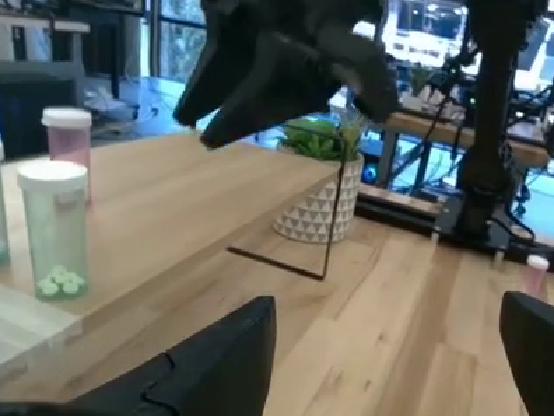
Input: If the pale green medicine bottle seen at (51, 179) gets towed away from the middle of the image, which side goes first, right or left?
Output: Left
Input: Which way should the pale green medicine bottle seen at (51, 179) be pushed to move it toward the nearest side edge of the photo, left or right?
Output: Left
